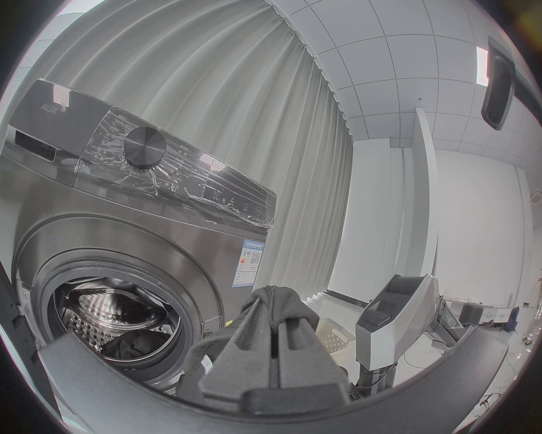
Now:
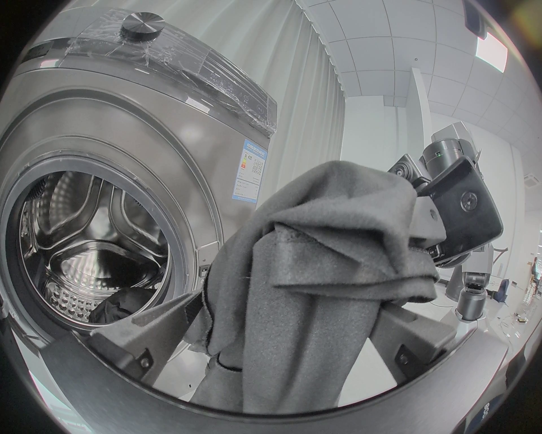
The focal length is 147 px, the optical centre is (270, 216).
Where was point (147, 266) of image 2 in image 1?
[156, 311]
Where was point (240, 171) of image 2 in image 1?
[240, 266]
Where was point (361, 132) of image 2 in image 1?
[368, 177]
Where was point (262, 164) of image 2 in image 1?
[259, 254]
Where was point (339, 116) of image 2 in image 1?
[346, 162]
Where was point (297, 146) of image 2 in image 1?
[304, 198]
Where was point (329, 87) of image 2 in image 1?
[336, 135]
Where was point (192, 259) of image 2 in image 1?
[198, 329]
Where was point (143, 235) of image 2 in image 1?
hidden
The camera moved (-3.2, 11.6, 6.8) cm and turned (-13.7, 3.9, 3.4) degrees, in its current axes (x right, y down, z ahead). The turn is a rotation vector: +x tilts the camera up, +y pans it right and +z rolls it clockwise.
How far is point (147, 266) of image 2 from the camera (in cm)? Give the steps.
In image 1: (156, 311)
Lens distortion: too large to triangulate
Depth ≈ 39.1 cm
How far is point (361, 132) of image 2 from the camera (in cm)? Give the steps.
In image 1: (368, 177)
Lens distortion: too large to triangulate
Depth ≈ 208.3 cm
